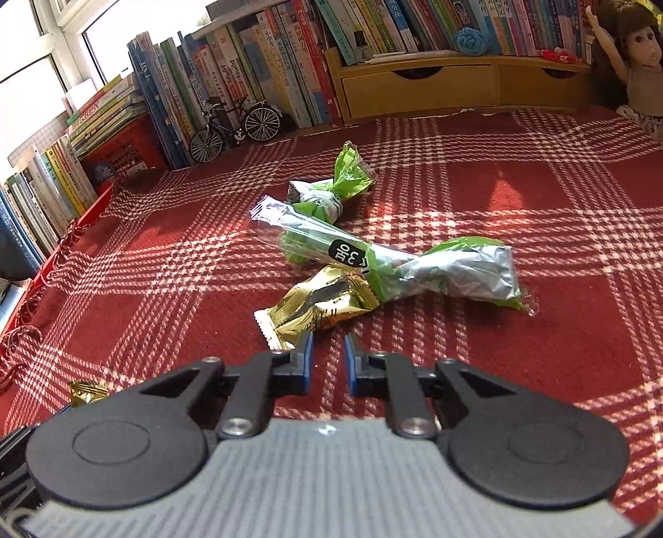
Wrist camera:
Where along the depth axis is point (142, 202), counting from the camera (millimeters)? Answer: 467 mm
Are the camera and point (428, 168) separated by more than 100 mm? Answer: yes
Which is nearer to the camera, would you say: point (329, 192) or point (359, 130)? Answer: point (329, 192)
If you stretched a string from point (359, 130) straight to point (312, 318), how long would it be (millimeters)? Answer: 321 mm
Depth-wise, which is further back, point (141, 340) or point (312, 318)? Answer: point (141, 340)
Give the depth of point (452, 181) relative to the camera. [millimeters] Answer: 275 mm
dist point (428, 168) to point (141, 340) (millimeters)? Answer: 325 mm
